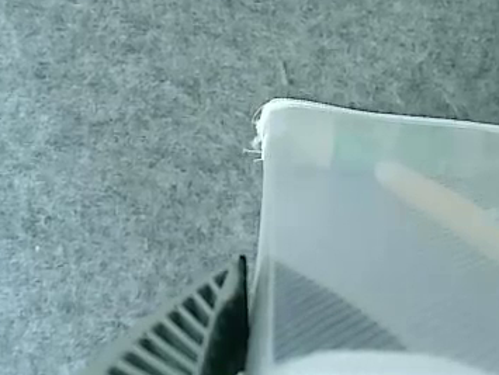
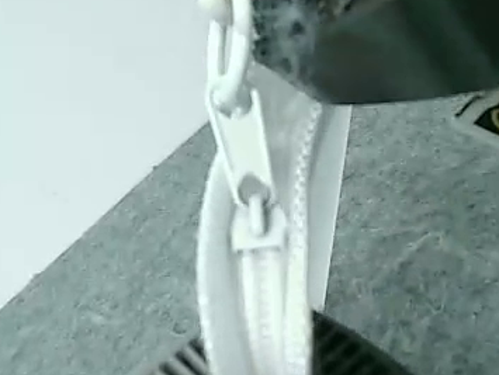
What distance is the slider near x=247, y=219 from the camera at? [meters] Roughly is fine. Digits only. 0.12
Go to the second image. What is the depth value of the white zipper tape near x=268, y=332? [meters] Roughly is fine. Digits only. 0.11
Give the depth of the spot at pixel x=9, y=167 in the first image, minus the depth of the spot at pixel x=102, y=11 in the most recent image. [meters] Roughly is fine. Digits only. -0.19
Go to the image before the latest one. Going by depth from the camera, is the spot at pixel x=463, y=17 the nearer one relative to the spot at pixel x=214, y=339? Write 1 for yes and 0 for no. 0
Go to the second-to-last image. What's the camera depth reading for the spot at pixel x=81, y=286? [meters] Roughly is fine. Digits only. 0.29
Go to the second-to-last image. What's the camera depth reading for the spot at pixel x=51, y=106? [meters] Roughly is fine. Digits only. 0.31
